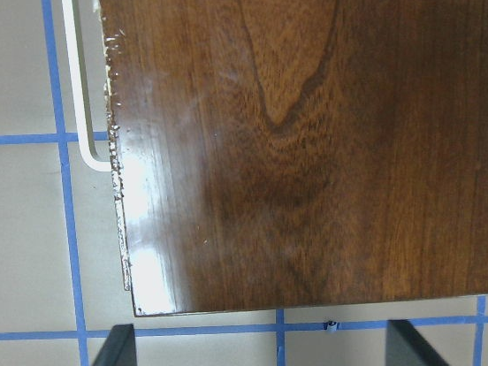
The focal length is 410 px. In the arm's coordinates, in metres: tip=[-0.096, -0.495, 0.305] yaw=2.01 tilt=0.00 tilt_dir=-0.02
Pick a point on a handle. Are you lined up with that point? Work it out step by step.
Handle: at (78, 76)
Where the gripper would land: (247, 255)
Offset right in the picture ~ -0.117 m
Offset up in the picture ~ 0.121 m
Picture right, in the arm's axes = (cos(yaw), sin(yaw)) = (cos(2.01), sin(2.01)) = (-0.425, 0.905)
Picture up, in the arm's axes = (-sin(yaw), cos(yaw)) = (-0.905, -0.425)
Move = offset right * picture right + offset up * picture up = -0.117 * (-0.425, 0.905) + 0.121 * (-0.905, -0.425) = (-0.060, -0.157) m
Goal = tip + move = (-0.096, -0.495) + (-0.060, -0.157) = (-0.156, -0.652) m
Length of the move = sqrt((-0.060)**2 + (-0.157)**2) = 0.168 m
Lined up (within 0.02 m)? 0.168 >= 0.02, so no
